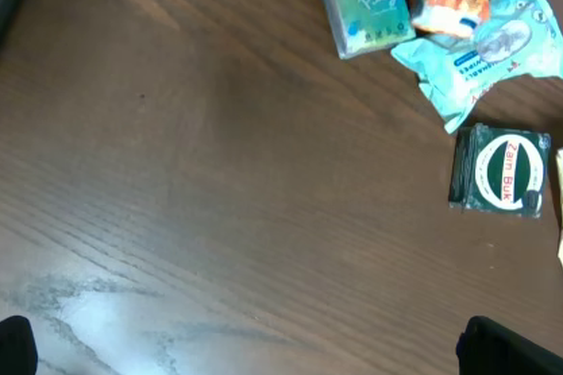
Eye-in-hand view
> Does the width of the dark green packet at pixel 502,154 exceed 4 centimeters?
Yes.
